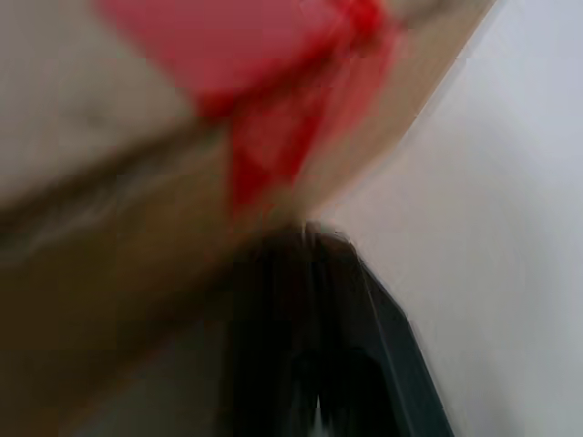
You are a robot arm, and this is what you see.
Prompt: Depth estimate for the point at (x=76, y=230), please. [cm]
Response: 6.3 cm.

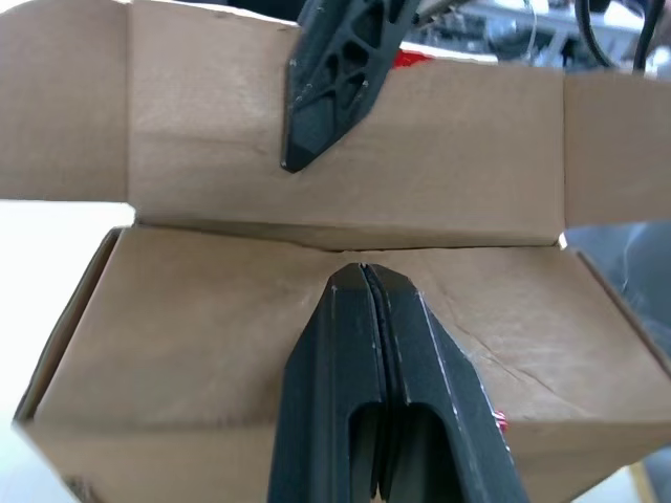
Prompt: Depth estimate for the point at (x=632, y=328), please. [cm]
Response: 11.2 cm.

